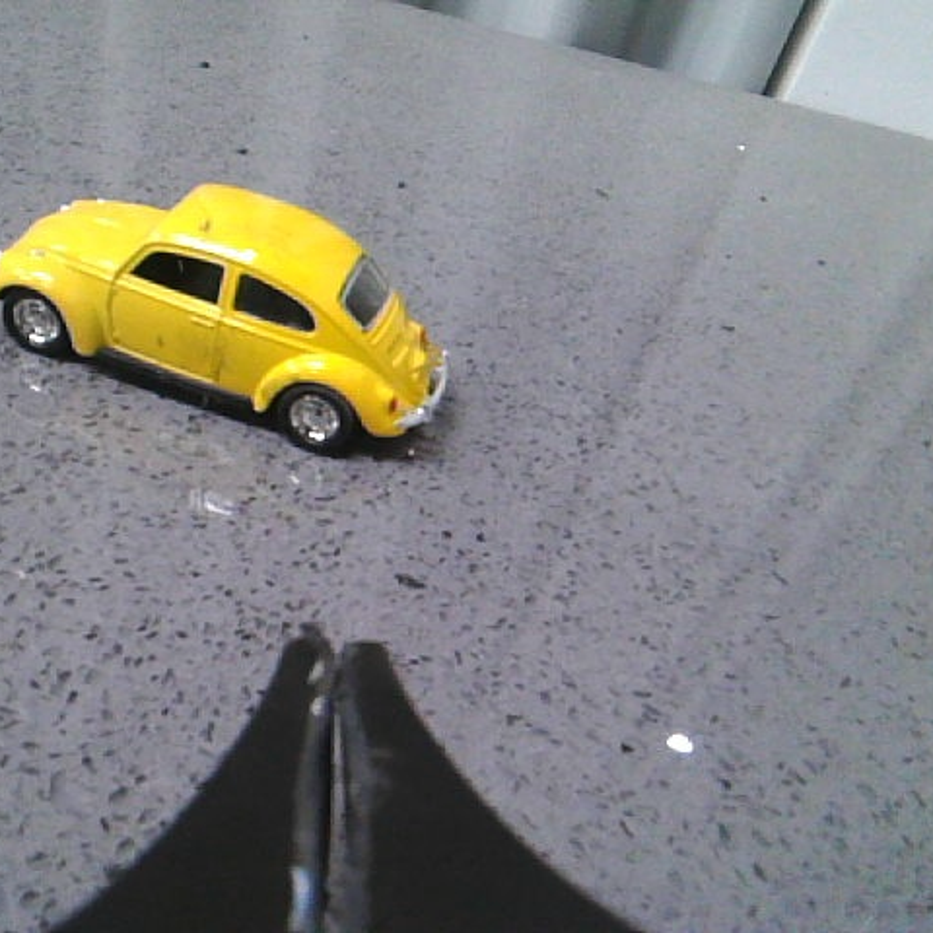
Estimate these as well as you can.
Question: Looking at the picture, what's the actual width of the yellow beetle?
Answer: Around 4.6 centimeters.

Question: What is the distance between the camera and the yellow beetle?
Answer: Around 20.5 centimeters.

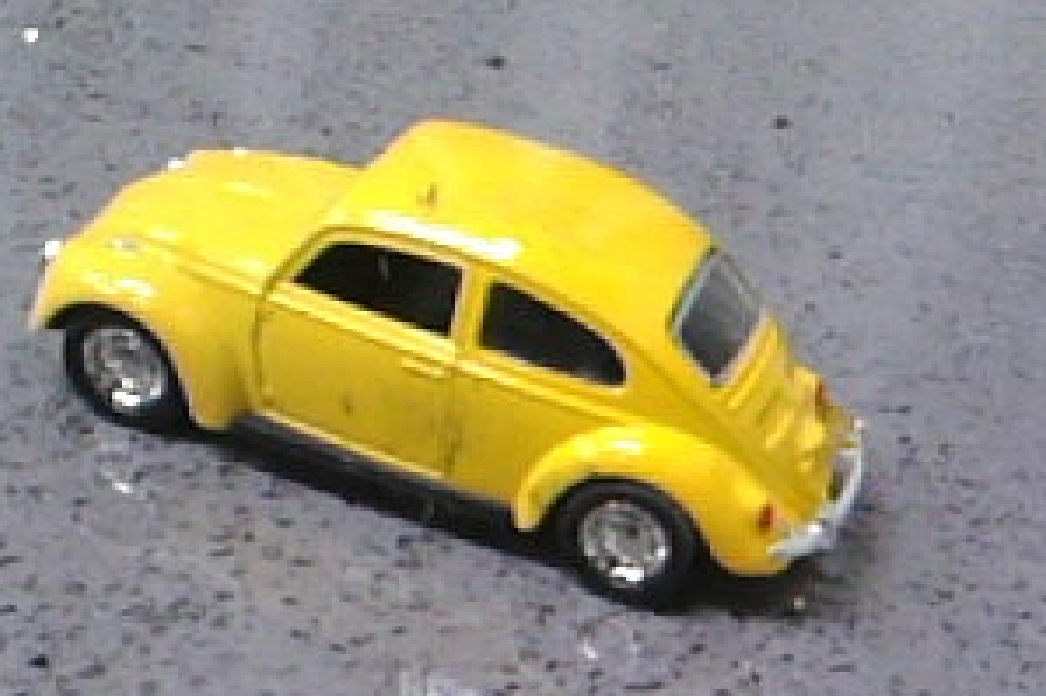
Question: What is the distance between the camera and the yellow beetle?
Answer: Around 20.5 centimeters.

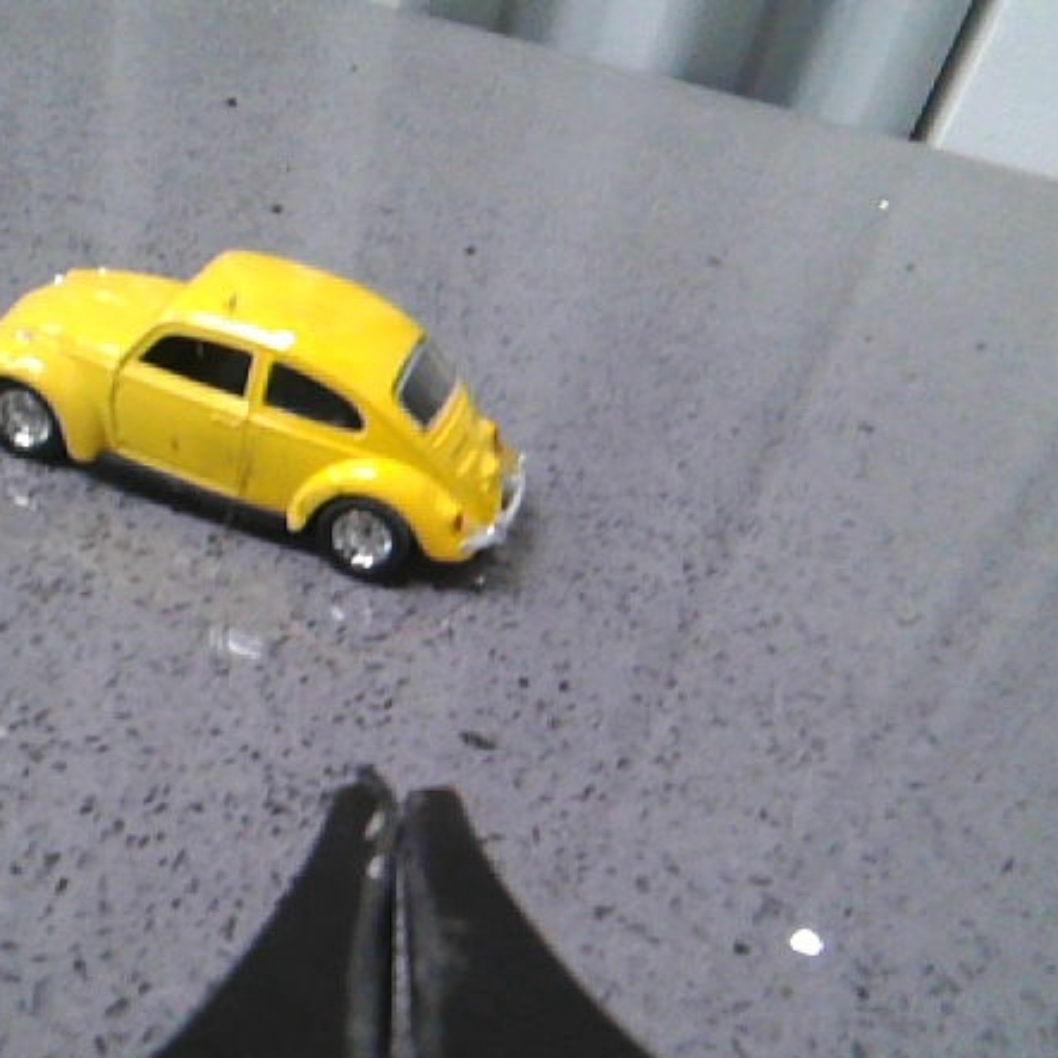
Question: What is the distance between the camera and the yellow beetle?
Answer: Around 20.6 centimeters.

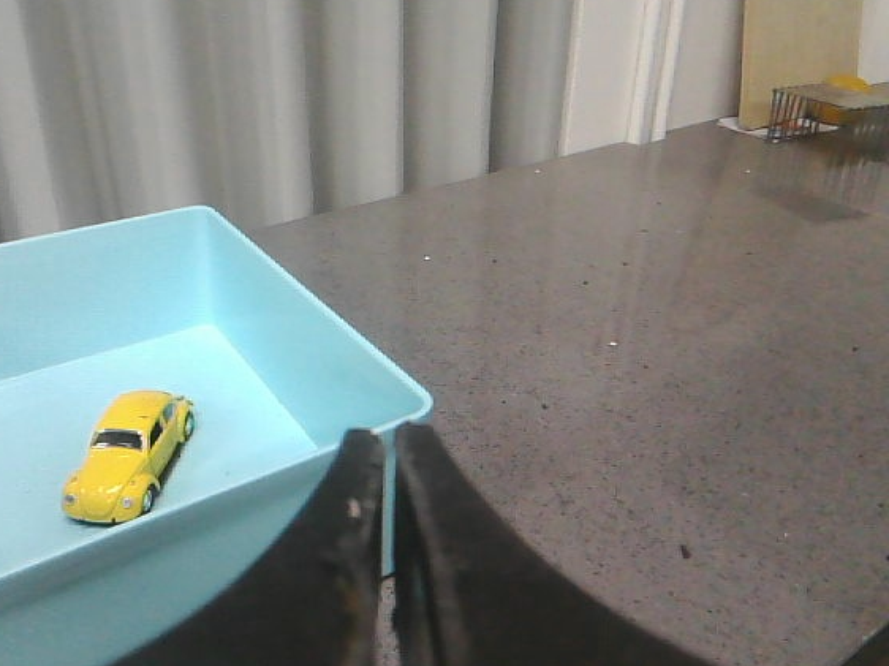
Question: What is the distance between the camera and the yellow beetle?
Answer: Around 44.2 centimeters.

